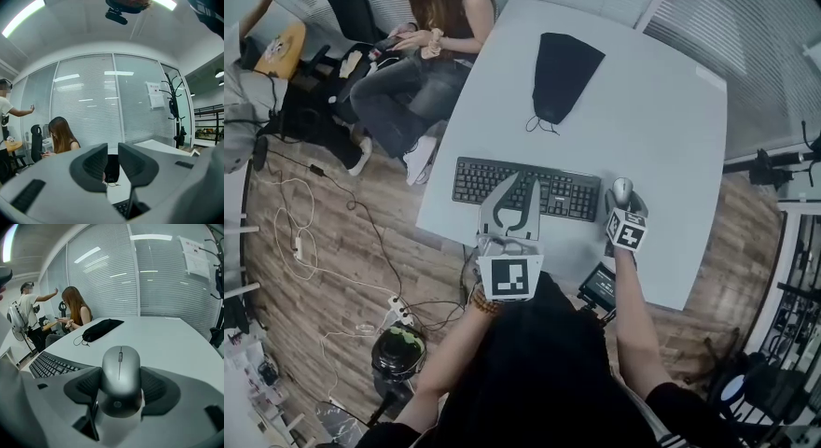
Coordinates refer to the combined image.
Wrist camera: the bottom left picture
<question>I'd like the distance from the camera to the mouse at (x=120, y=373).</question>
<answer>~7.8 centimeters</answer>
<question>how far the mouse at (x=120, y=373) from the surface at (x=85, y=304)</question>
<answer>~85.3 centimeters</answer>
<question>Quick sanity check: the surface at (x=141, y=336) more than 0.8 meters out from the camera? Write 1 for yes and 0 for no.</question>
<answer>0</answer>
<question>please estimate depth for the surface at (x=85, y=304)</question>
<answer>~73.5 centimeters</answer>
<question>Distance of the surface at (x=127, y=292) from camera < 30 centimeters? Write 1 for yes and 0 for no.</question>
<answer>0</answer>
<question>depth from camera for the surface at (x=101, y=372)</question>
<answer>~9.0 centimeters</answer>
